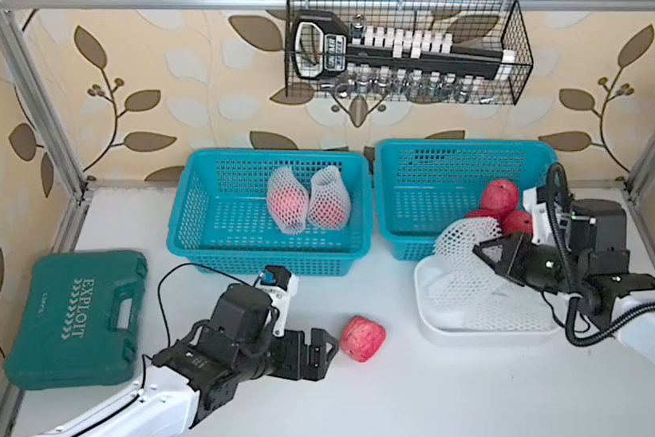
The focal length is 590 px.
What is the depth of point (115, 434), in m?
0.509
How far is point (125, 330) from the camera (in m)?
0.982
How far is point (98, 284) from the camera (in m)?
1.014
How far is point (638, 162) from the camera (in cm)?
120.8
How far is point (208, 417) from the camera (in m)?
0.641
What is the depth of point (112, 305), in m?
0.995
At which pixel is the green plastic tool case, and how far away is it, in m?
(80, 323), 0.965 m
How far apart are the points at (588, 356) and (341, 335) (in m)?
0.417
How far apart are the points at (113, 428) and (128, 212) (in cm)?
76.3
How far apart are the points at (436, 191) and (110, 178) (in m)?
0.700
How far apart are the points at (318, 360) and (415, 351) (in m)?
0.280
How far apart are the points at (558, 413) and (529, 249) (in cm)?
28.2
